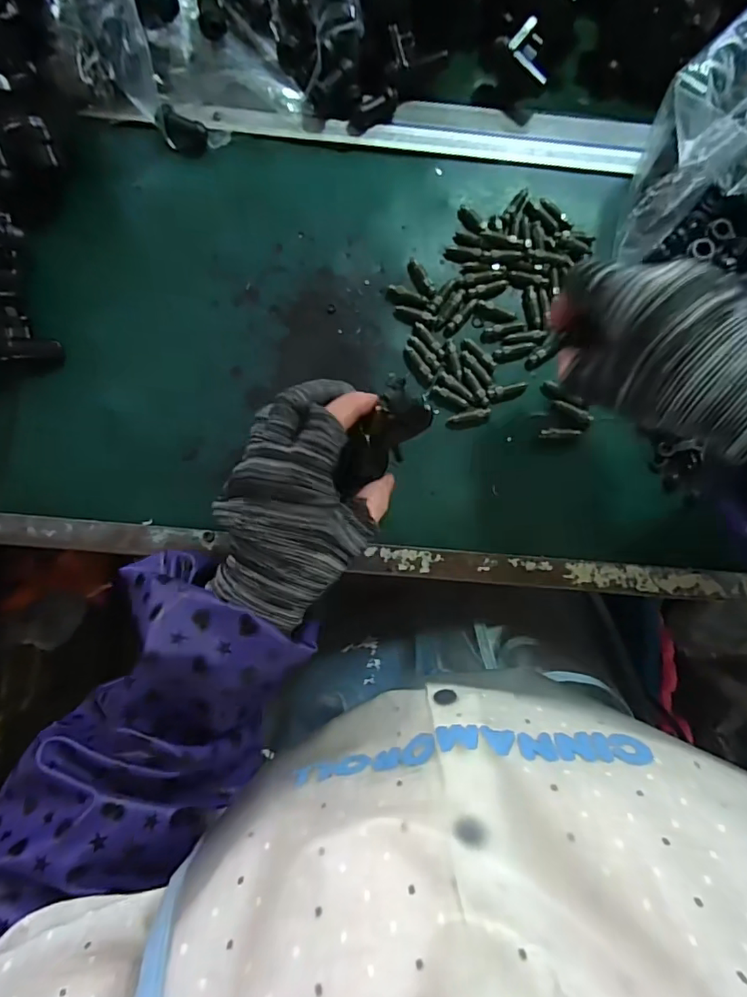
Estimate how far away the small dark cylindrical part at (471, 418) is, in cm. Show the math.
Endpoints: (445, 424), (490, 414)
Real span: about 3.1 cm
Apparent span = sqrt((490 - 445)^2 + (424 - 414)^2) = 46 px
Focal length: about 520 px
Depth = focal length * real span / apparent span = 520 * 3.1 / 46 = 35.0 cm
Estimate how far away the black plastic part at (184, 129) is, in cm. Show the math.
Endpoints: (154, 117), (207, 149)
Real span: about 4.0 cm
Apparent span = sqrt((207 - 154)^2 + (149 - 117)^2) = 62 px
Depth = focal length * real span / apparent span = 520 * 4.0 / 62 = 33.5 cm
